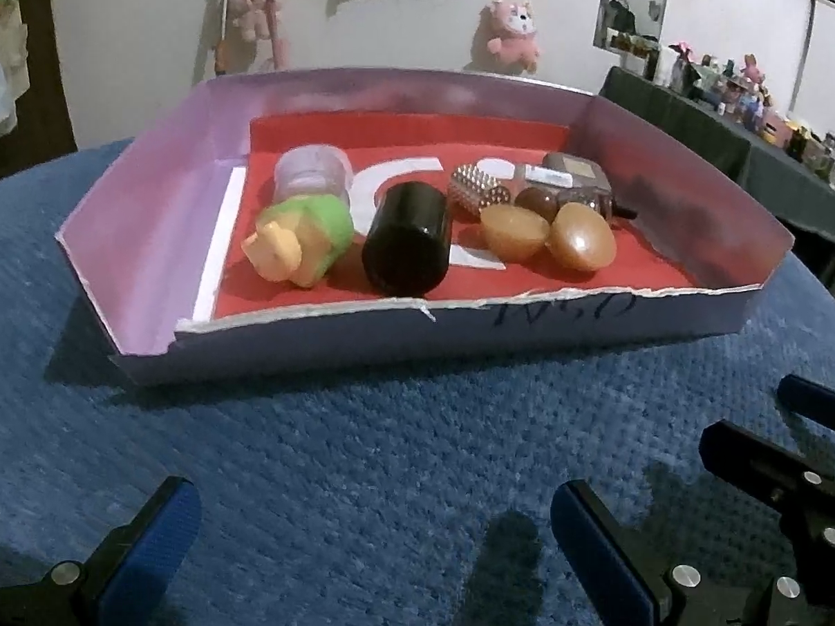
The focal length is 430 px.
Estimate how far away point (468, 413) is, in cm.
14.3
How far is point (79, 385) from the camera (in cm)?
14.4
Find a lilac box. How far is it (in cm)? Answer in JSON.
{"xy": [148, 211], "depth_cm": 16.5}
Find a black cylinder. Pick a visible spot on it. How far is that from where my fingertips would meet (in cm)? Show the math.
Where the fingertips would meet: at (371, 471), depth ≈ 13.1 cm
Black cylinder: at (408, 240), depth ≈ 15.8 cm
Ahead = object depth - fingertip depth = 15.8 - 13.1 = 2.7 cm
Right of the fingertips ≈ 1.4 cm
Down from the fingertips ≈ -8.0 cm
Distance = √(ahead² + right² + down²) = √(2.7² + 1.4² + (-8.0)²) = 8.6 cm
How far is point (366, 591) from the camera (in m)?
0.103
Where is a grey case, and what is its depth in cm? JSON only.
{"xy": [573, 171], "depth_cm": 24.9}
